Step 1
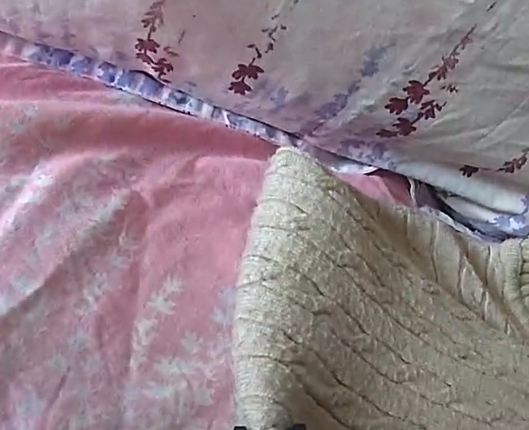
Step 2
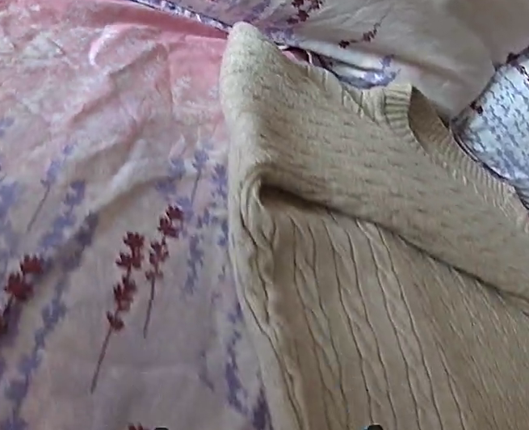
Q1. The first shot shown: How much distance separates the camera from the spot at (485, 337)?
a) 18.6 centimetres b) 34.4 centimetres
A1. a

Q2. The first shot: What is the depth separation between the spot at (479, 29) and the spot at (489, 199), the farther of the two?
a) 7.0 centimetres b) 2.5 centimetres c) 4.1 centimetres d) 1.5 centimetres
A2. a

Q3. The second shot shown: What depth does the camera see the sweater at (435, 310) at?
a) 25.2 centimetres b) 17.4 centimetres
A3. a

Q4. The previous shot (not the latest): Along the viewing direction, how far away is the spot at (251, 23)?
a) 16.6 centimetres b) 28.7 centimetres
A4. a

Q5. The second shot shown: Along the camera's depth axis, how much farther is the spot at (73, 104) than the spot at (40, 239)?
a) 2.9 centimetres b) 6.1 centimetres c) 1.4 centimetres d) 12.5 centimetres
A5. b

